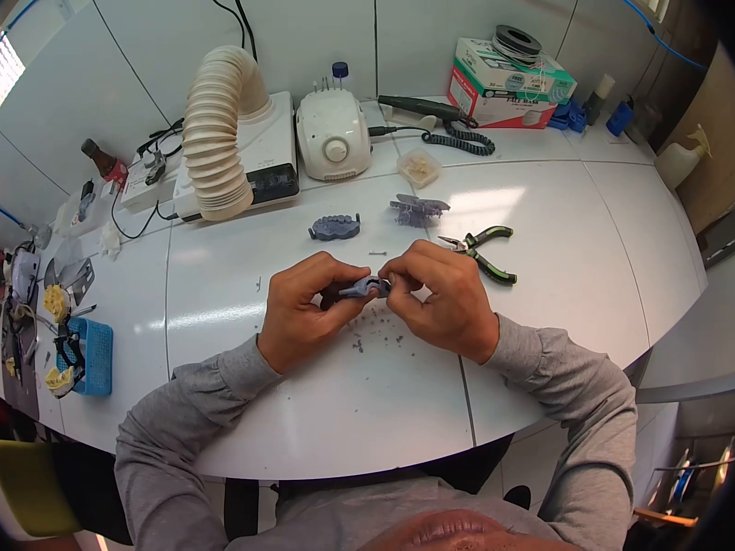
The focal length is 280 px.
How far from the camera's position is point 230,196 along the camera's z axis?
0.803ft

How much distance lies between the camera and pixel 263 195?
0.354 metres

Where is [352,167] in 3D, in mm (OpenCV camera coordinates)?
(-20, -156, 386)

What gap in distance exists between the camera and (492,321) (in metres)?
0.261

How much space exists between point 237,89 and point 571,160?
59.5 centimetres

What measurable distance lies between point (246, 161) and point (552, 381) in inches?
18.86

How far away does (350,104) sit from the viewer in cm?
36.2

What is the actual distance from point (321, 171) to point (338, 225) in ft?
0.295

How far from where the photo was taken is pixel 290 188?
35.8 centimetres

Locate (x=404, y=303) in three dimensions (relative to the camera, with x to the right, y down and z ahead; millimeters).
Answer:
(35, 26, 267)

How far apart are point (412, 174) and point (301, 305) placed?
9.77 inches

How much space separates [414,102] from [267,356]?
1.443ft

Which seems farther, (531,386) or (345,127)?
(345,127)

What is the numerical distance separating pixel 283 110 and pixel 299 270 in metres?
0.282

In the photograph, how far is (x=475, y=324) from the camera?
9.61 inches

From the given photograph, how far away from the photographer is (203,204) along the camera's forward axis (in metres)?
0.246

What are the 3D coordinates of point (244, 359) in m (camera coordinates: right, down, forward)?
(-0.129, 0.091, 0.272)

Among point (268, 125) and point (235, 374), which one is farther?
point (268, 125)

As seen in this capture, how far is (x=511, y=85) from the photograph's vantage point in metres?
0.332

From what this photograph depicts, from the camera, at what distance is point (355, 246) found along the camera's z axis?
37.3cm
